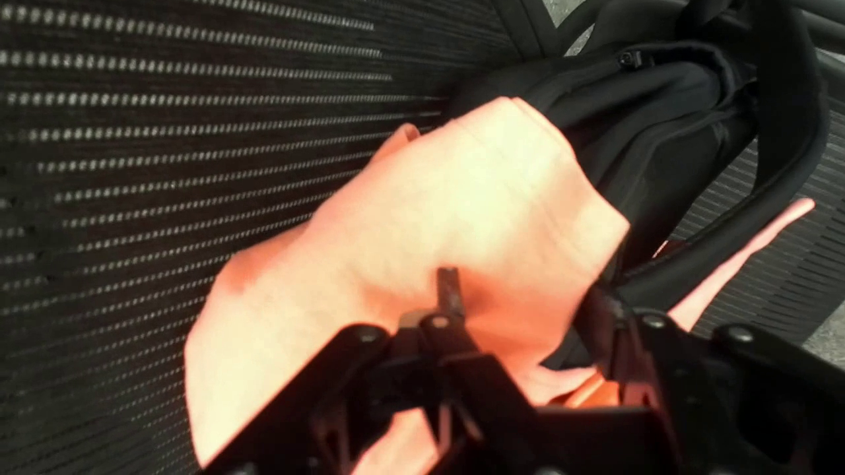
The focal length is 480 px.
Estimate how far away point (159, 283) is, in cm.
17.5
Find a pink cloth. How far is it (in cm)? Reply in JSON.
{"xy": [422, 218], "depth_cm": 15.8}
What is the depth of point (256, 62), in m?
0.148
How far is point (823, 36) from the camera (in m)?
0.418
